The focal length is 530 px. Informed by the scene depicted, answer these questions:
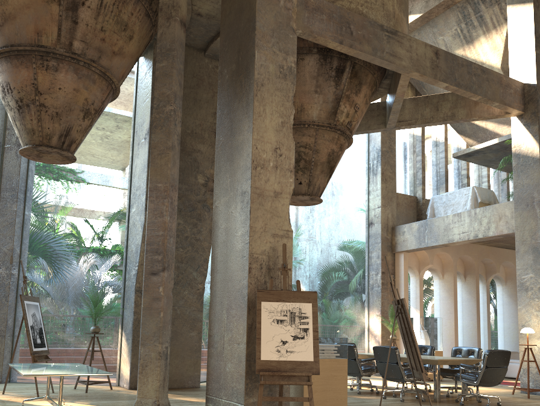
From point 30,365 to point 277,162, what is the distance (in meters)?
4.13

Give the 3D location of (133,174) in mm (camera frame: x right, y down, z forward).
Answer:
(-2652, -534, 10372)

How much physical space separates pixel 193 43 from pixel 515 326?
1284cm

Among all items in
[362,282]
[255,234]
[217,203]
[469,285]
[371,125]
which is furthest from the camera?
[362,282]

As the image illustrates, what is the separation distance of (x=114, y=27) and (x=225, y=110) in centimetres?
224

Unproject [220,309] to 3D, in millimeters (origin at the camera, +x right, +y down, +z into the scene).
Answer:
(-640, 1367, 6751)

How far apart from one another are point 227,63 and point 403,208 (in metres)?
9.00

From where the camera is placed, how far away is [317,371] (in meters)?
5.58

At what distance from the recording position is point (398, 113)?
11447 millimetres

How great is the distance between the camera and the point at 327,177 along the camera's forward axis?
1047cm

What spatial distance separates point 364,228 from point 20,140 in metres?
54.8

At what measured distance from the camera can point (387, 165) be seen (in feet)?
49.3

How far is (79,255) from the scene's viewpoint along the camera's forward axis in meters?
43.1

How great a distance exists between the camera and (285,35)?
23.7 feet

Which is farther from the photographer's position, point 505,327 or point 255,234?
point 505,327

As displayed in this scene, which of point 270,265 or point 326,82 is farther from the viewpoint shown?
point 326,82

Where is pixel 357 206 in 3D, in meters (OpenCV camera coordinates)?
(9.84, 0.42, 60.07)

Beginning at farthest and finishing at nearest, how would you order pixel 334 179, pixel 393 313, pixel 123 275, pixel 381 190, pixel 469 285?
pixel 334 179 > pixel 123 275 > pixel 469 285 > pixel 381 190 > pixel 393 313

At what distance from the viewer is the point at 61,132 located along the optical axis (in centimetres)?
802

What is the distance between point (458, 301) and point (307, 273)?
15311 mm

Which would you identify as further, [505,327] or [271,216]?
[505,327]

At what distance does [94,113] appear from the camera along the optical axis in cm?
843

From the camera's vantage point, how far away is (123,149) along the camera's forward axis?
4968 centimetres
